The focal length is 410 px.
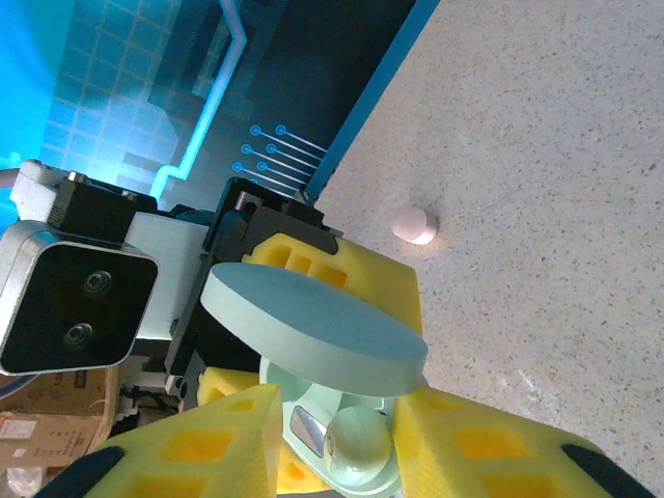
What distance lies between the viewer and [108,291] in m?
0.13

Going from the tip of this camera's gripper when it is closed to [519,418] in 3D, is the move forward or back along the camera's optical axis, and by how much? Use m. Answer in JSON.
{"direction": "back", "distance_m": 0.021}

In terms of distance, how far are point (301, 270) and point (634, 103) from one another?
0.35m

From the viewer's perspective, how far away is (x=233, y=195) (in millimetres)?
169

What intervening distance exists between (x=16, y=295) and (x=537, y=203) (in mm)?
390

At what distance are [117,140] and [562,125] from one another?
0.60m

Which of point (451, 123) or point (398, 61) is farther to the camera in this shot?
point (398, 61)

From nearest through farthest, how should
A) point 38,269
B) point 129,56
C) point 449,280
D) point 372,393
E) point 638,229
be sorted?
point 372,393
point 38,269
point 638,229
point 449,280
point 129,56

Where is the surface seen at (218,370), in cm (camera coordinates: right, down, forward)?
(-4.0, 4.1, 14.2)

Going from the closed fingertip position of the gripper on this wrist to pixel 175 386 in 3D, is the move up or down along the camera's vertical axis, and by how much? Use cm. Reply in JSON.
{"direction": "down", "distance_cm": 2.0}

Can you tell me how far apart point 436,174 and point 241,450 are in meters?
0.47

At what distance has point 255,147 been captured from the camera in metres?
0.70

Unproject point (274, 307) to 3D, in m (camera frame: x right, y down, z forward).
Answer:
(-0.012, 0.011, 0.082)

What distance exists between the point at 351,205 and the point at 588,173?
0.34 m

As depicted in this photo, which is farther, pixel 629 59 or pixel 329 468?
pixel 629 59

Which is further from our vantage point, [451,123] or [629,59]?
[451,123]

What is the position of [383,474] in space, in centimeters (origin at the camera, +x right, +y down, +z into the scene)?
(1.1, 4.9, 9.0)

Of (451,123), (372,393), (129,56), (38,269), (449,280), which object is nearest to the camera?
(372,393)

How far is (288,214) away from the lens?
168 millimetres

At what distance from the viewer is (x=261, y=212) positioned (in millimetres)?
143

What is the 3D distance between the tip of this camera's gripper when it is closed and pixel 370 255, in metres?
0.05

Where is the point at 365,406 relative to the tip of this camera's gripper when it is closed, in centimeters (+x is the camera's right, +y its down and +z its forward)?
(0.6, 0.2, 0.4)

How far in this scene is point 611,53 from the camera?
355mm

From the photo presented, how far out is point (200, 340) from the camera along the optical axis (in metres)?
0.16

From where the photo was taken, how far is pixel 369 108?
65.7 cm

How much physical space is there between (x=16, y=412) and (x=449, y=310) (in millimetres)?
1826

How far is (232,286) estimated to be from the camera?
88 millimetres
